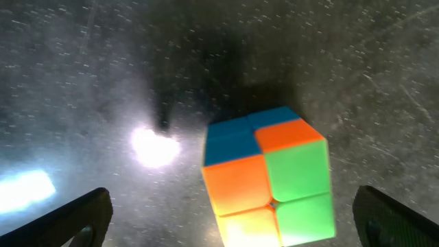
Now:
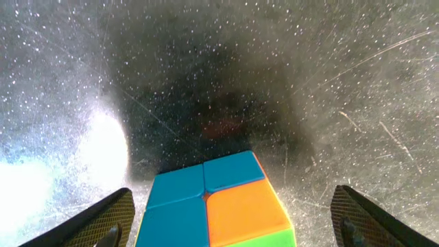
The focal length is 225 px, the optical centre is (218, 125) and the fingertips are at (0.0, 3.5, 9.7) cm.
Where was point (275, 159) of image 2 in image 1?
[306, 115]
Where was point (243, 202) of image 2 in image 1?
[285, 130]
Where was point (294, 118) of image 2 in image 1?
[324, 79]
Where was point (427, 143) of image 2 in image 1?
out of view
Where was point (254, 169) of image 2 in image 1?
[291, 115]
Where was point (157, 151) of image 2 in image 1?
[209, 104]
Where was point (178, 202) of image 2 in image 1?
[232, 135]
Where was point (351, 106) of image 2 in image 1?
[374, 70]
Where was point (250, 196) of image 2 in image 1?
[289, 127]
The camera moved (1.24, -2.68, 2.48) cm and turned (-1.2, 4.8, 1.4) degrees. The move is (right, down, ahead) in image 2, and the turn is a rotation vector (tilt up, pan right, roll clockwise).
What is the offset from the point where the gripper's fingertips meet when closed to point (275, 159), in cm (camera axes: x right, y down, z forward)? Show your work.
Match in image 1: (306, 115)
Lens distortion: small
With the camera's turn undone = (306, 115) rotated by (1.2, -4.8, -1.4) degrees = (285, 109)
Parallax in y = 109 - 159 = -50 px
Pixels from centre = 109 - 125 = -16 px
Depth = (focal length · move down - pixels from centre · move ahead) / parallax = (225 · (-2.68) - (-16) · 2.48) / (-50) = (-603 - (-39.68)) / (-50) = -563.32 / (-50) = 11.3 cm
Right of the camera = (x - centre x) · depth / focal length = (275 - 218) · 11.3 / 225 = 2.9 cm
Down from the camera = (y - centre y) · depth / focal length = (159 - 125) · 11.3 / 225 = 1.7 cm
From the fingertips = (right, down, depth) - fingertips = (2.9, 1.7, 11.3) - (0.0, 3.5, 9.7) = (2.9, -1.8, 1.6) cm
If I closed now, would that point be between the fingertips? no
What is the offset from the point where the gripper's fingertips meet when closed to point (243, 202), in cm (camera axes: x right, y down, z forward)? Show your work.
Match in image 1: (285, 130)
Lens distortion: small
With the camera's turn undone = (285, 130) rotated by (1.2, -4.8, -1.4) degrees = (265, 124)
Parallax in y = 124 - 202 = -78 px
Pixels from centre = 124 - 125 = -1 px
Depth = (focal length · move down - pixels from centre · move ahead) / parallax = (225 · (-2.68) - (-1) · 2.48) / (-78) = (-603 - (-2.48)) / (-78) = -600.52 / (-78) = 7.7 cm
Right of the camera = (x - centre x) · depth / focal length = (243 - 218) · 7.7 / 225 = 0.9 cm
Down from the camera = (y - centre y) · depth / focal length = (202 - 125) · 7.7 / 225 = 2.6 cm
From the fingertips = (right, down, depth) - fingertips = (0.9, 2.6, 7.7) - (0.0, 3.5, 9.7) = (0.9, -0.9, -2.0) cm
If I closed now, would that point be between the fingertips? maybe
